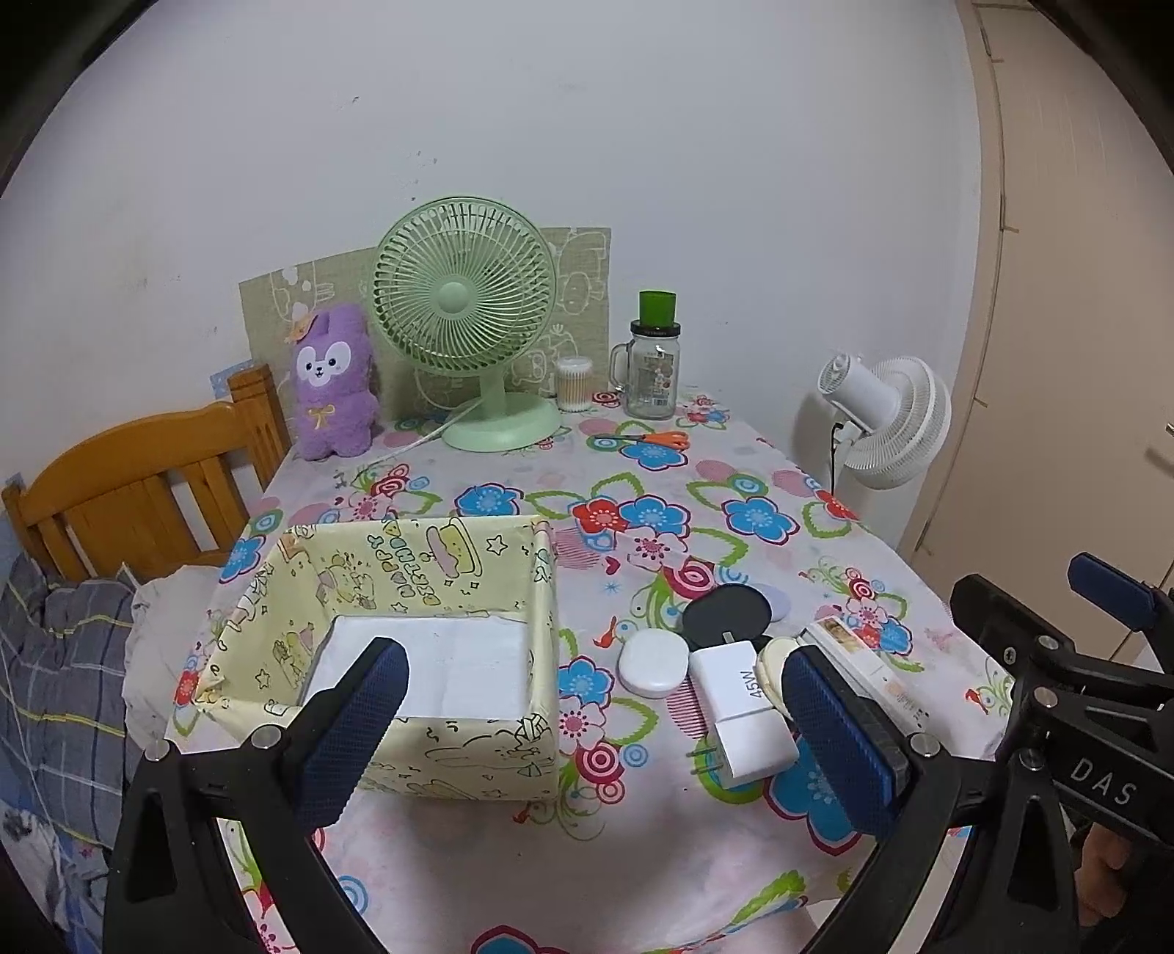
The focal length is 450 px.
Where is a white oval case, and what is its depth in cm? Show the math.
Position in the image: (651, 663)
Edges: (619, 658), (688, 668)
Apparent span = sqrt((688 - 619)^2 + (668 - 658)^2) = 70 px
Actual span ≈ 4.7 cm
Depth = focal length * actual span / apparent span = 450 * 4.7 / 70 = 30.2 cm
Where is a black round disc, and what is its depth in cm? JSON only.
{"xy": [727, 610], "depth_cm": 32.7}
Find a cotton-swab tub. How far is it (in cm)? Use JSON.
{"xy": [574, 384], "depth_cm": 66.4}
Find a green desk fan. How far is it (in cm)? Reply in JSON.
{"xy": [470, 331], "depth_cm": 45.3}
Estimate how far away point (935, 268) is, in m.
0.772
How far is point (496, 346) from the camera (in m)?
0.476
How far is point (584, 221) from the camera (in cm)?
59.4
